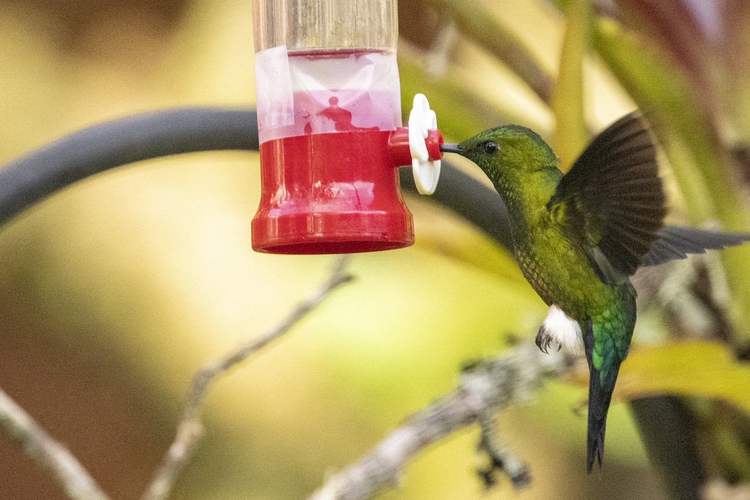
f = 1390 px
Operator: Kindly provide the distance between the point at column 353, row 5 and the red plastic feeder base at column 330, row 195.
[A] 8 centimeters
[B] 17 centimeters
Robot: A
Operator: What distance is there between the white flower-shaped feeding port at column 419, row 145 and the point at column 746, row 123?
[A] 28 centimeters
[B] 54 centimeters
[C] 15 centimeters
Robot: C
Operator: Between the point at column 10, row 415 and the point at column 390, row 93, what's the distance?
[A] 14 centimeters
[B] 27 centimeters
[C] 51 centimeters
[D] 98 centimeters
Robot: A
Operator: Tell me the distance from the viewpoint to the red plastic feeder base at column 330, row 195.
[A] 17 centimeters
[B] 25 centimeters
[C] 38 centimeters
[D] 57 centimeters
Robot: C
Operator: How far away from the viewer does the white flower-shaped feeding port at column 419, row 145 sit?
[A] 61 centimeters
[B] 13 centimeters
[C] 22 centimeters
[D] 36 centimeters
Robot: D
